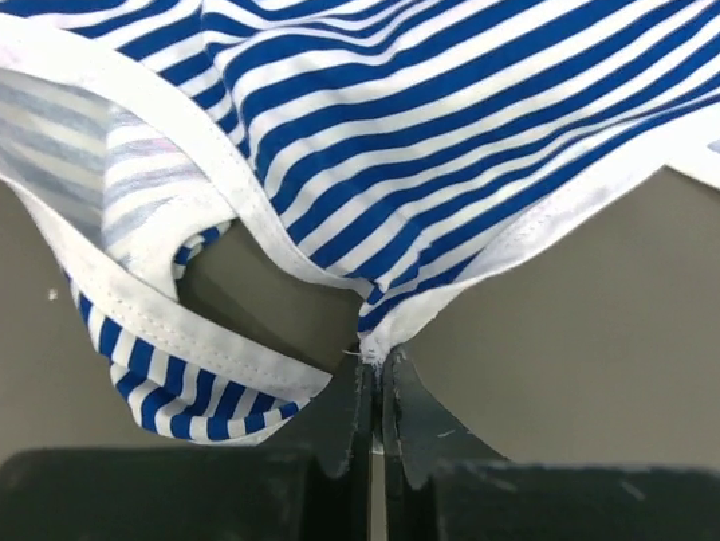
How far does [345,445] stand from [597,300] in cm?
11.0

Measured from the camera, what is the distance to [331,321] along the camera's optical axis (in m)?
0.155

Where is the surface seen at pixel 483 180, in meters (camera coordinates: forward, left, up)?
(0.146, -0.035, 0.025)

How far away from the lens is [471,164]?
146 millimetres

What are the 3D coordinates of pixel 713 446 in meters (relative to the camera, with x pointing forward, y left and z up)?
(0.156, -0.110, -0.055)

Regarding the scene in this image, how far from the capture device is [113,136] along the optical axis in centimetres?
14.3

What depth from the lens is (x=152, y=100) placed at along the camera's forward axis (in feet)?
0.460

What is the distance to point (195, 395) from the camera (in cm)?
14.6

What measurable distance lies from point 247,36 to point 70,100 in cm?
5.6

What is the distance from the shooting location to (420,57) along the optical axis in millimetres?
138

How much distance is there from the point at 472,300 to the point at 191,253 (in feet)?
0.271

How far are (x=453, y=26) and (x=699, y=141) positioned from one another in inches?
3.17

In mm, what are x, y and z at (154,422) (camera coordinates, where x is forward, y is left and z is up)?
(145, 57, -42)

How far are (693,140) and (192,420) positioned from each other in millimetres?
165

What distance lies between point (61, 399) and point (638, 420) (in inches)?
6.81

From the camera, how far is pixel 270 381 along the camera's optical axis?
0.483 ft

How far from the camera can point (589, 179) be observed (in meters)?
0.140

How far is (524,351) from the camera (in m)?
0.156
